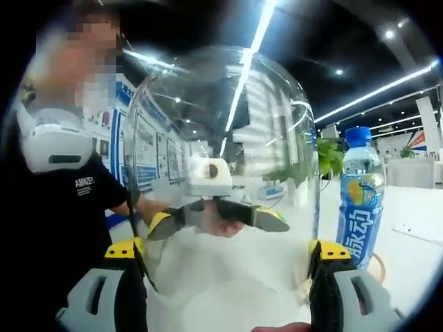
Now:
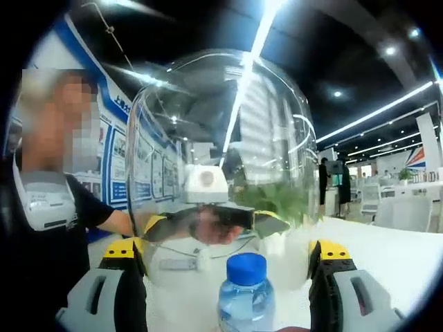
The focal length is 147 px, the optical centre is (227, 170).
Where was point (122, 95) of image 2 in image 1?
[125, 80]
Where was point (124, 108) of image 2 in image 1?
[127, 93]
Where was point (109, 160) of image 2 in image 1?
[116, 144]
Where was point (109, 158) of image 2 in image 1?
[116, 142]
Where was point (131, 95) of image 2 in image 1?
[133, 80]
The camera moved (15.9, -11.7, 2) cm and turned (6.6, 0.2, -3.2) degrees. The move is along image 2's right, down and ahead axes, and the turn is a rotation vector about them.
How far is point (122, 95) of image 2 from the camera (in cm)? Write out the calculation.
Same point in image 1: (125, 80)
Lens distortion: too large to triangulate
Estimated depth ≈ 168.6 cm
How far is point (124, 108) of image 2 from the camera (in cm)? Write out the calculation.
Same point in image 1: (127, 93)
Lens distortion: too large to triangulate
Estimated depth ≈ 182.1 cm
